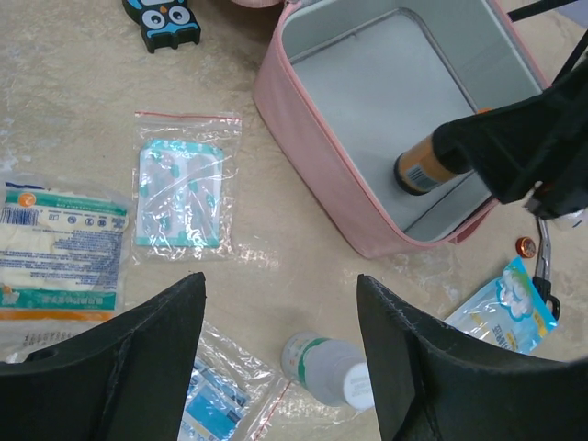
far object the surface at (x=486, y=208) vs the surface at (x=526, y=313):
The surface at (x=526, y=313).
the surface at (x=483, y=412) depth value:
52 millimetres.
distance between the surface at (x=22, y=59) and the surface at (x=483, y=412):
368 millimetres.
the surface at (x=391, y=329) camera distance:
95 millimetres.
the surface at (x=22, y=59) distance from lens:
278 millimetres.
the surface at (x=391, y=329)–the surface at (x=486, y=208) distance:
251 millimetres.
